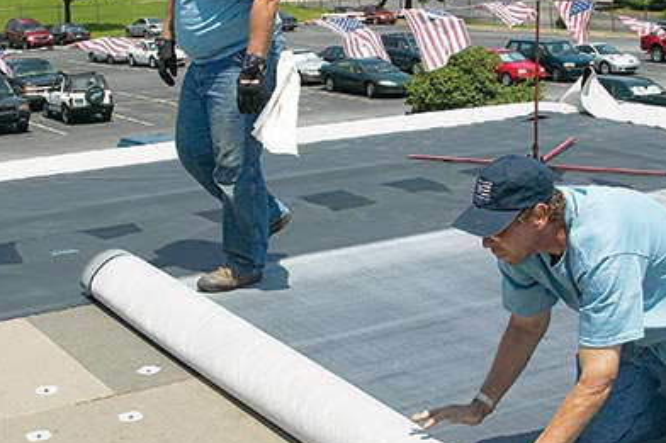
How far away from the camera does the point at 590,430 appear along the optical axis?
3602mm

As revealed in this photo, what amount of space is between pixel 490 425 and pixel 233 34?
2.22 m

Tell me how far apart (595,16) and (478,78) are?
32.8 meters

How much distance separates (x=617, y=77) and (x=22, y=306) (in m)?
27.3

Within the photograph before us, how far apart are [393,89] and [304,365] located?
29.9 meters

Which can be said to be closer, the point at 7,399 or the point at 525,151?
the point at 7,399

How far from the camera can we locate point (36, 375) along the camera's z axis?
15.5 feet

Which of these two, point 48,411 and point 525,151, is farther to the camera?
point 525,151

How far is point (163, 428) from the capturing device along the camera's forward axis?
165 inches

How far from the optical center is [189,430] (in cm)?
418

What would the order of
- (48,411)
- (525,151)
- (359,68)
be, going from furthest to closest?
(359,68), (525,151), (48,411)

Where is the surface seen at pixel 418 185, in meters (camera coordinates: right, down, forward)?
(0.56, -0.23, 7.78)

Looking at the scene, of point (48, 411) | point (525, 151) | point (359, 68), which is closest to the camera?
point (48, 411)

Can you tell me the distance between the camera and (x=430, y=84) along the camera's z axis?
22.2m

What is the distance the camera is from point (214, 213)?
7168mm

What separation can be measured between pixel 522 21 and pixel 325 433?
18.5 meters

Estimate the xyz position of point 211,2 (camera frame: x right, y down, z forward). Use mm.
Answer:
(-529, -958, 5296)

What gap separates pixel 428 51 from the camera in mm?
18162

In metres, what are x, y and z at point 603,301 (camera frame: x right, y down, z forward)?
(0.71, 0.21, 3.16)

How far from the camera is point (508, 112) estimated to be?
10.7 m

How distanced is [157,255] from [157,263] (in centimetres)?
17

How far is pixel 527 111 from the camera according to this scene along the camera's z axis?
10748 millimetres
